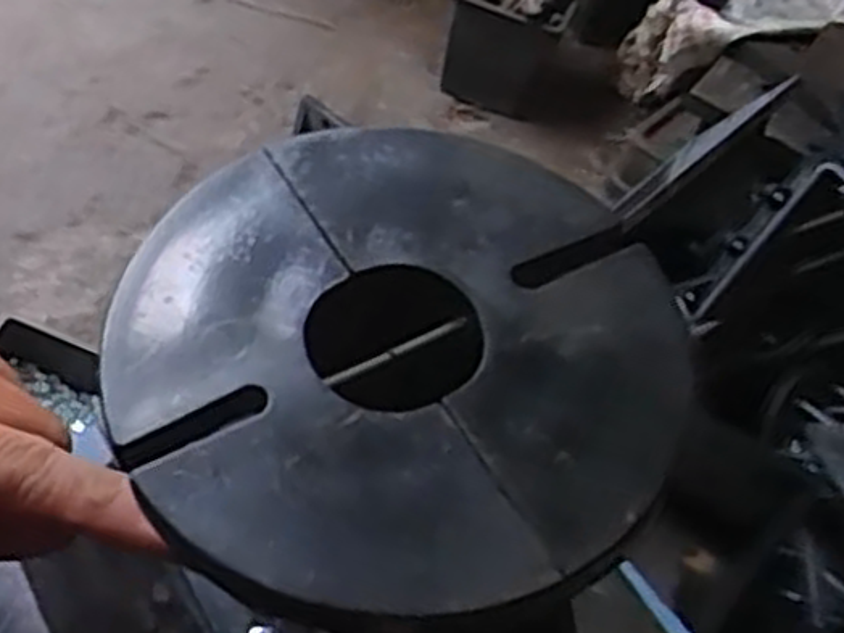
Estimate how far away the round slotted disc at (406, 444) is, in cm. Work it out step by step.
Opposite edges: (101, 380), (693, 380)
Actual span ≈ 12.0 cm
Span in pixels = 693 - 101 = 592 px
Focal length ≈ 1150 px
Distance from the camera = focal length * actual span / span in pixels = 1150 * 12.0 / 592 = 23.3 cm
